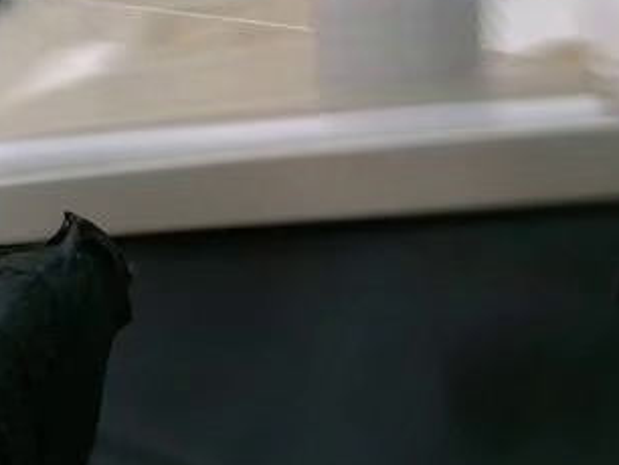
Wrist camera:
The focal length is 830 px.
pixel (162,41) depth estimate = 51.8 cm.
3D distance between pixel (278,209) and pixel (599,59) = 15.0 cm.
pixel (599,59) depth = 34.2 cm.
